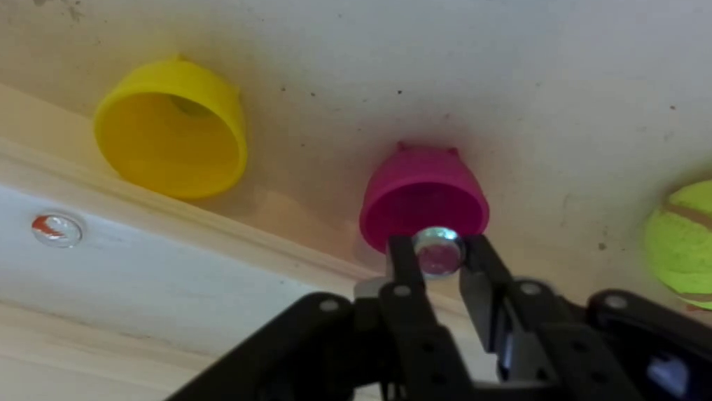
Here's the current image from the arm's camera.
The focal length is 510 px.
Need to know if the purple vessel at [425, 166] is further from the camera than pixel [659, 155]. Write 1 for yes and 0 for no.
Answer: 0
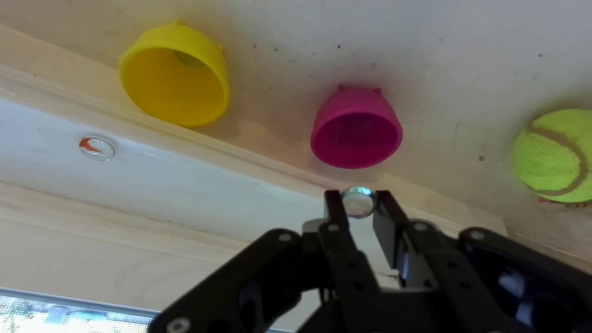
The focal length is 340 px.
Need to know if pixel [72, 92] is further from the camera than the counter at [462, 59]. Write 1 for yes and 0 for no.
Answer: 0
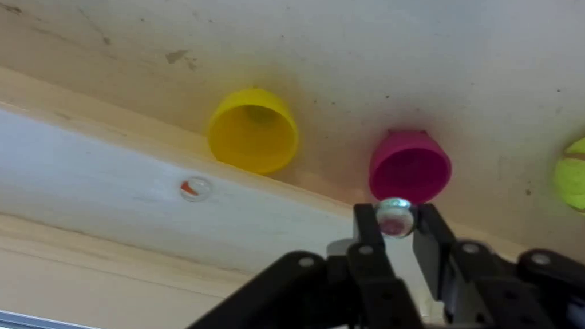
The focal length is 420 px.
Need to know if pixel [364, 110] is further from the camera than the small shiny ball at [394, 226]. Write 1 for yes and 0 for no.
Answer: 1
